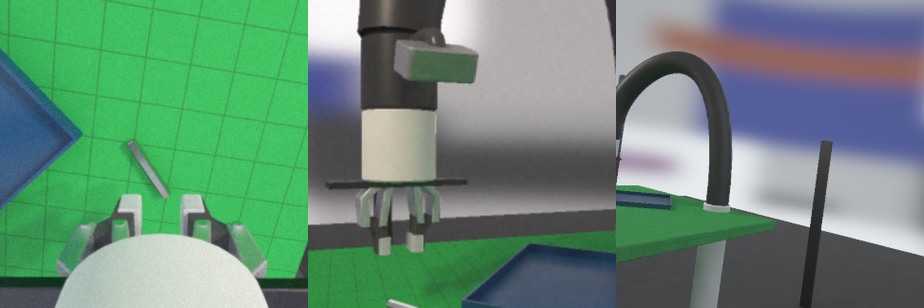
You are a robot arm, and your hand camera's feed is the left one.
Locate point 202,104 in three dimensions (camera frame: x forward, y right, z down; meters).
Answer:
(0.211, 0.032, -0.033)

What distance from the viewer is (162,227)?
24.0 centimetres

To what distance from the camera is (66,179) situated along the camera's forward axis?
228 millimetres

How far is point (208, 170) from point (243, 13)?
4.09 inches

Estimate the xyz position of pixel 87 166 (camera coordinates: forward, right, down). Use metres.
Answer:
(0.225, -0.047, 0.009)

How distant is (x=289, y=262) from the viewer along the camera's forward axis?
250 millimetres

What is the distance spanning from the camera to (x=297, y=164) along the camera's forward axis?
0.224 metres

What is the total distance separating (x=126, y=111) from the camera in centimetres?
21.2

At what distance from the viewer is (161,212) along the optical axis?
0.236m

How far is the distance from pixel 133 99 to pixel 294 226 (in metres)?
0.154

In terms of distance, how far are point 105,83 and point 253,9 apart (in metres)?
0.102

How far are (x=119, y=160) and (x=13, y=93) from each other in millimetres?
82

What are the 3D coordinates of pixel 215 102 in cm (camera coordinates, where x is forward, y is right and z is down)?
(21.1, 4.1, -3.4)

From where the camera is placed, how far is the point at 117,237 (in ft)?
0.421

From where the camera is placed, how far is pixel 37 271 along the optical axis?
25.2 cm

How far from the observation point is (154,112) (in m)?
0.213
